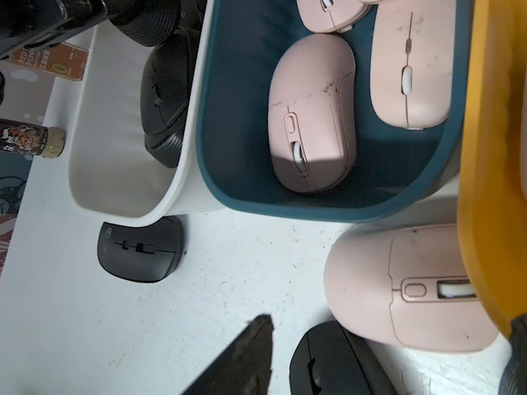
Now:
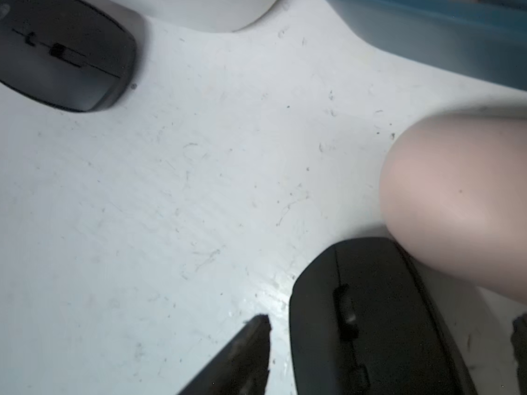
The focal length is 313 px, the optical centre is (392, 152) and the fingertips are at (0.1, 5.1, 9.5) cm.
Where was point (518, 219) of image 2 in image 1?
[372, 299]
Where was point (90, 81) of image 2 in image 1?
[160, 259]
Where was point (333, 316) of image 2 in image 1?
[308, 380]
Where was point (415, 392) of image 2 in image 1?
out of view
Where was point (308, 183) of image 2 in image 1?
[292, 291]
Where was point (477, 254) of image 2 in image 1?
[364, 323]
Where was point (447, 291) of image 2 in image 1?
[378, 347]
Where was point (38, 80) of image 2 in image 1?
[133, 268]
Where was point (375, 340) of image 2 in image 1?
[331, 390]
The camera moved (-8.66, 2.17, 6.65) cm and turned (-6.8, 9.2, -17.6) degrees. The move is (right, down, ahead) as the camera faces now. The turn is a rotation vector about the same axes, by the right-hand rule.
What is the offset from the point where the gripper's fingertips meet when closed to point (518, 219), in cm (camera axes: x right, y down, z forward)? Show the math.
Same point in image 1: (372, 299)
Lens distortion: small
With the camera's turn undone = (372, 299) rotated by (6.8, -9.2, 17.6) degrees = (285, 240)
Parallax in x = 285 - 518 = -233 px
Pixels from centre = 285 - 392 = -107 px
Depth = (focal length * move right - pixels from centre * move ahead) / parallax = (313 * (-8.66) - (-107) * 6.65) / (-233) = (-2710.58 - (-711.55)) / (-233) = -1999.03 / (-233) = 8.6 cm
Right of the camera = (x - centre x) * depth / focal length = (518 - 392) * 8.6 / 313 = 3.5 cm
Down from the camera = (y - centre y) * depth / focal length = (219 - 152) * 8.6 / 313 = 1.8 cm
Offset = (right, down, depth) - fingertips = (3.5, 1.8, 8.6) - (0.1, 5.1, 9.5) = (3.4, -3.3, -0.9) cm
Between the fingers? no
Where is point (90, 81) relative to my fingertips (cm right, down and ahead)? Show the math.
Same point in image 1: (160, 259)
Lens distortion: small, but non-square pixels can throw off triangulation
Estimated depth ≈ 16.6 cm
Right of the camera ≈ -16.1 cm
Down from the camera ≈ -3.5 cm
Offset = (right, down, depth) - fingertips = (-16.1, -3.5, 16.6) - (0.1, 5.1, 9.5) = (-16.2, -8.6, 7.1) cm
Between the fingers? no
